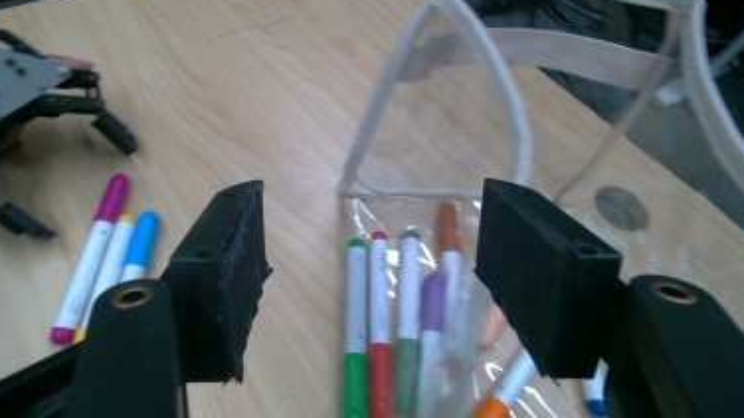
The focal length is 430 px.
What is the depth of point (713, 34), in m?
1.661
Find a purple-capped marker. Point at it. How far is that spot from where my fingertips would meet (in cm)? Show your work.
Where the fingertips would meet: pixel (369, 205), depth ≈ 11.2 cm
Purple-capped marker: pixel (70, 315), depth ≈ 28.5 cm
Forward = object depth - fingertip depth = 28.5 - 11.2 = 17.3 cm
Right of the fingertips ≈ -18.6 cm
Down from the fingertips ≈ 8.4 cm
Straight-line distance = √(forward² + right² + down²) = √(17.3² + (-18.6)² + 8.4²) = 26.8 cm
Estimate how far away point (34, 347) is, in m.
0.286
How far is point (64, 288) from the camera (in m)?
0.309
